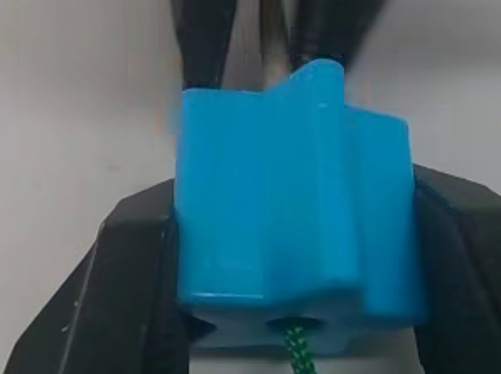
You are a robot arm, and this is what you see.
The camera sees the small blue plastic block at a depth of 8 cm.
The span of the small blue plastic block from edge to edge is 3 cm.
